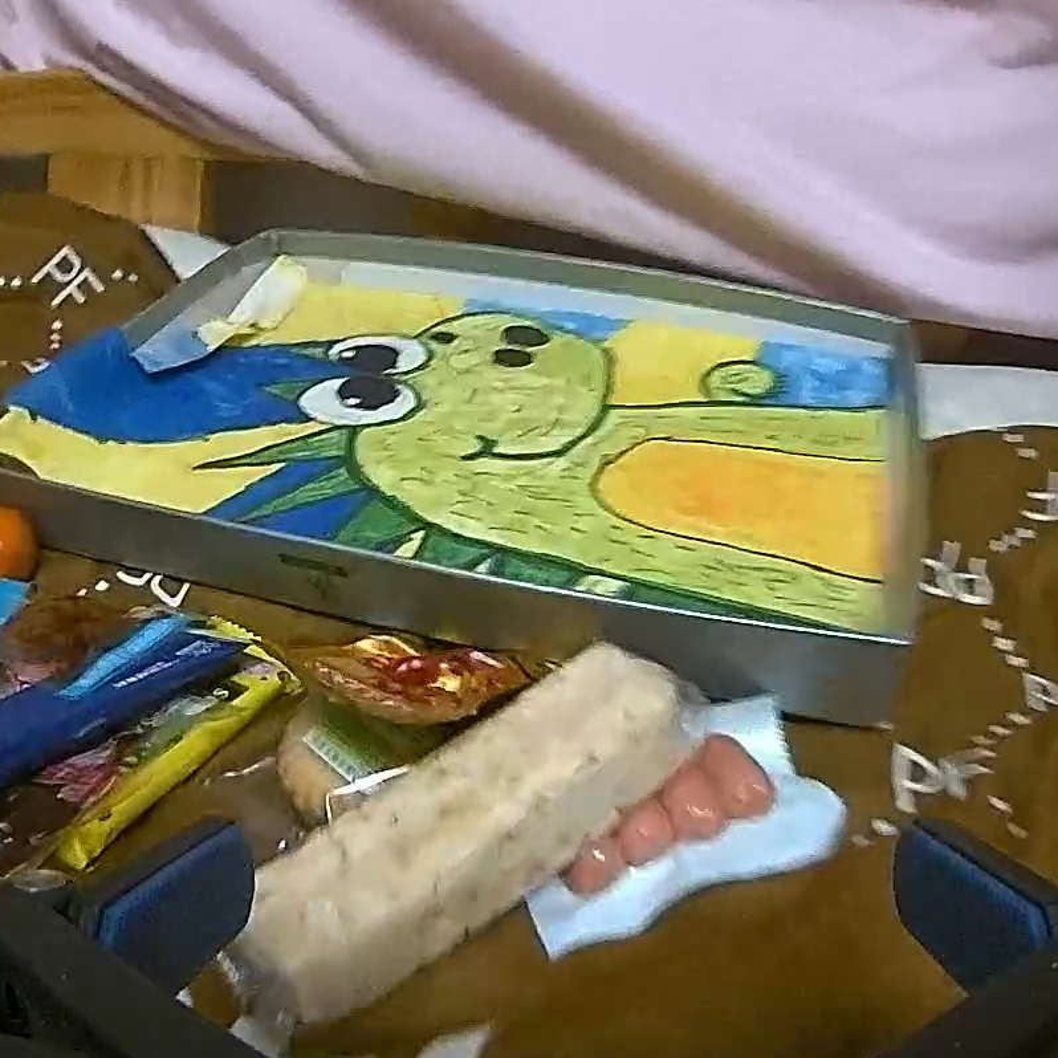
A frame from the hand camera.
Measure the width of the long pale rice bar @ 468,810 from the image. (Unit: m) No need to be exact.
About 0.04 meters.
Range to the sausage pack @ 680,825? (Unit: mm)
257 millimeters.
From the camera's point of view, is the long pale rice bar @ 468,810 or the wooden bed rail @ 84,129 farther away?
That's the wooden bed rail.
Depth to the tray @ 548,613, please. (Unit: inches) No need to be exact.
Approximately 11 inches.
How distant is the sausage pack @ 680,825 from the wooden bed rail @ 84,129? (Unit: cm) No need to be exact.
Somewhere around 54 centimeters.
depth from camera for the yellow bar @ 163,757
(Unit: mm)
Around 257 millimeters.
